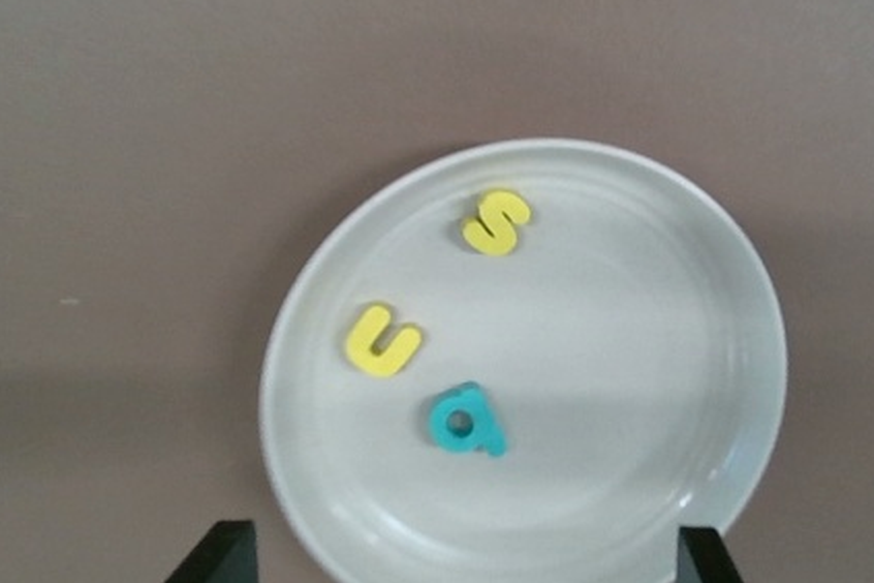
### Robot, how far forward along the approach axis is the beige plate at (728,443) from your fingertips (inches)?
Something like 6.3 inches.

### How far to the side of the end effector does the beige plate at (728,443) lie (inches)?
Best guess: 3.8 inches to the right.

